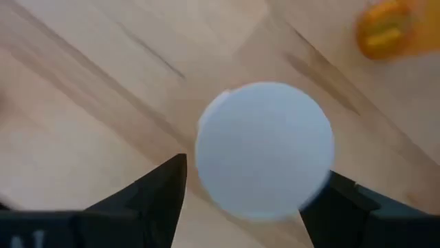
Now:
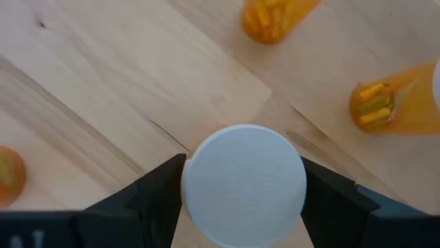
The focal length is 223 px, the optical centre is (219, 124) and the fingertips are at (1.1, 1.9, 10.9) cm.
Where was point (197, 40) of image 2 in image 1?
out of view
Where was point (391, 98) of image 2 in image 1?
[402, 16]
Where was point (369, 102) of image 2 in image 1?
[378, 22]
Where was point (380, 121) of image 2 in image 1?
[388, 43]
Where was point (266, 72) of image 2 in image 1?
out of view
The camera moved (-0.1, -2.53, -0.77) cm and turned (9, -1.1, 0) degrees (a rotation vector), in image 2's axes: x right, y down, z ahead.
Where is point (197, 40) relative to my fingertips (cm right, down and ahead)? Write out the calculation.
Same point in image 1: out of view, so can't triangulate
Estimated depth ≈ 14.9 cm
Right of the camera = (x - centre x) × depth / focal length = (197 - 219) × 14.9 / 223 = -1.5 cm
Down from the camera = (y - centre y) × depth / focal length = (40 - 124) × 14.9 / 223 = -5.6 cm
From the fingertips = (right, down, depth) - fingertips = (-1.5, -5.6, 14.9) - (1.1, 1.9, 10.9) = (-2.6, -7.5, 4.0) cm
If I closed now, would that point be between the fingertips? no
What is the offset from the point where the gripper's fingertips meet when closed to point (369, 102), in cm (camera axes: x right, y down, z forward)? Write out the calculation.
Same point in image 1: (378, 22)
Lens distortion: small
With the camera's turn undone = (378, 22) rotated by (-9, 1.1, 0) degrees = (375, 61)
Shift in y = 61 - 102 = -41 px
Pixels from centre = 61 - 124 = -63 px
Depth = (focal length × move down - pixels from centre × move ahead) / shift = (223 × (-2.53) - (-63) × (-0.77)) / (-41) = (-564.19 - 48.51) / (-41) = -612.7 / (-41) = 14.9 cm
Right of the camera ≈ 10.2 cm
Down from the camera ≈ -1.5 cm
From the fingertips = (right, down, depth) - fingertips = (10.2, -1.5, 14.9) - (1.1, 1.9, 10.9) = (9.1, -3.4, 4.0) cm
If I closed now, would that point be between the fingertips? no
